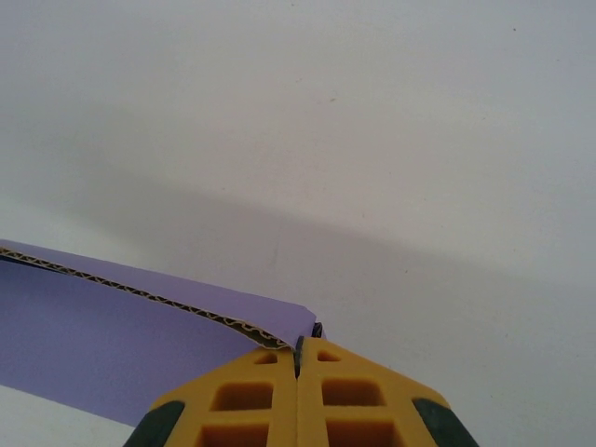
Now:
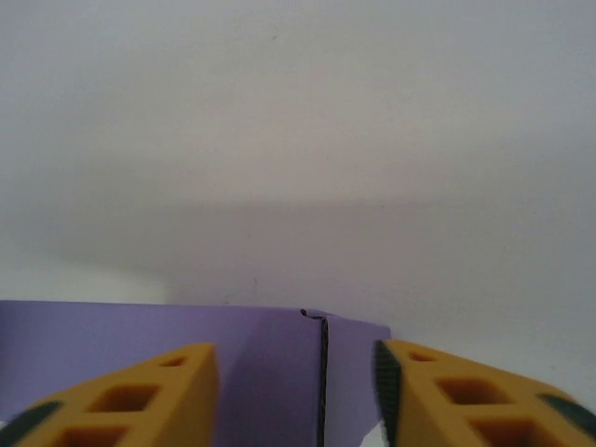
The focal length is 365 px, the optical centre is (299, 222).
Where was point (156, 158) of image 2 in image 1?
[184, 163]
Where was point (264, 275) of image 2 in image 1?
[273, 301]
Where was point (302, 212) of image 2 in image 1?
[322, 252]
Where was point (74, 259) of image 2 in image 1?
[63, 234]
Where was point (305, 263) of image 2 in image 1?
[317, 299]
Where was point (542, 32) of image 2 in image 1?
[547, 165]
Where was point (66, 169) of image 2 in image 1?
[80, 144]
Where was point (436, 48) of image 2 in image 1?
[464, 151]
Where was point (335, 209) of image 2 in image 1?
[354, 258]
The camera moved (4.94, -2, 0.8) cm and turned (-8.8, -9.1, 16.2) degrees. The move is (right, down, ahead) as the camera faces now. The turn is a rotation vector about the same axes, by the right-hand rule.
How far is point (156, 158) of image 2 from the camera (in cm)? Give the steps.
Same point in image 1: (184, 163)
Lens distortion: small
Without the rotation = (184, 163) rotated by (8.8, 9.1, -16.2) degrees = (223, 134)
Parallax in x = 223 - 156 = 67 px
Pixels from centre = 223 - 299 = -76 px
Depth = (focal length × move right - pixels from centre × move ahead) / parallax = (365 × 4.94 - (-76) × 0.8) / 67 = (1803.1 - (-60.8)) / 67 = 1863.9 / 67 = 27.8 cm
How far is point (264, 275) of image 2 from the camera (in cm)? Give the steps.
Same point in image 1: (273, 301)
Lens distortion: small
Without the rotation = (273, 301) rotated by (8.8, 9.1, -16.2) degrees = (345, 241)
Parallax in x = 345 - 264 = 81 px
Pixels from centre = 345 - 299 = 46 px
Depth = (focal length × move right - pixels from centre × move ahead) / parallax = (365 × 4.94 - 46 × 0.8) / 81 = (1803.1 - 36.8) / 81 = 1766.3 / 81 = 21.8 cm
